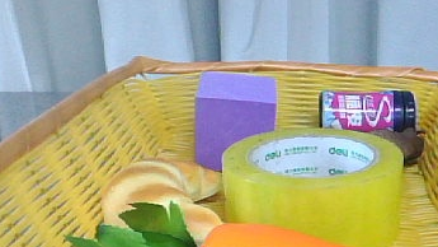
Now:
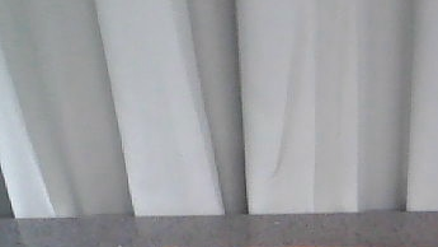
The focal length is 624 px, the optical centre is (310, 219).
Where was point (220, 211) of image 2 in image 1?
hidden
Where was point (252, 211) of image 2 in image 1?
hidden
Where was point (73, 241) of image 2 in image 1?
[48, 100]
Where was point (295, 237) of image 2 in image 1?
hidden
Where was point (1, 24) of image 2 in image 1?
out of view
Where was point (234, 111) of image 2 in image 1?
out of view
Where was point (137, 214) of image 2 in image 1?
hidden
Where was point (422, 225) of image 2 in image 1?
hidden
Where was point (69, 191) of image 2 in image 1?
[46, 71]
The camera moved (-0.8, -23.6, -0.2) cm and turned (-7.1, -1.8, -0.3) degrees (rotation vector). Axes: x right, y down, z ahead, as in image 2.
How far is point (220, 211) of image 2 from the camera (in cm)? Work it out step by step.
In image 1: hidden, so can't triangulate
Depth ≈ 71.7 cm
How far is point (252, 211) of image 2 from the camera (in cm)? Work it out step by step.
In image 1: hidden, so can't triangulate
Depth ≈ 71.8 cm
